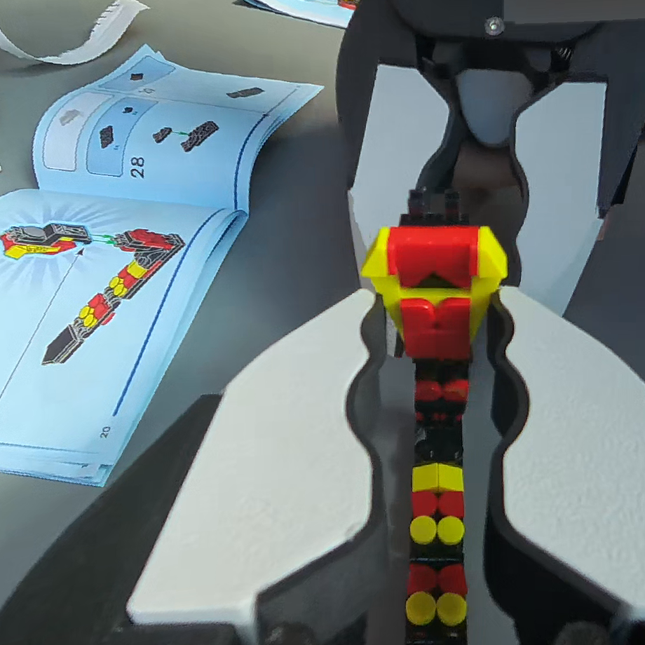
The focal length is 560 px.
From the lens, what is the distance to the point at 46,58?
0.397 meters

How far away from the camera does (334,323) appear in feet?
0.367

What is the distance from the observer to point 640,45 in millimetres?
154

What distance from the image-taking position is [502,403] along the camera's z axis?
3.96 inches

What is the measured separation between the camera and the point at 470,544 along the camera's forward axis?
167 millimetres

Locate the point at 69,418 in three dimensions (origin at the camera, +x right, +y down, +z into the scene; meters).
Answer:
(-0.080, 0.032, 0.209)

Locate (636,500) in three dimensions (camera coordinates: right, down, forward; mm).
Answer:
(42, 24, 67)

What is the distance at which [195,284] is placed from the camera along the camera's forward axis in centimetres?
24.8

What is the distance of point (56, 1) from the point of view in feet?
1.488

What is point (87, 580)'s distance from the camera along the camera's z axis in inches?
2.80

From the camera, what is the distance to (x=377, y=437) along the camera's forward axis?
0.195 meters
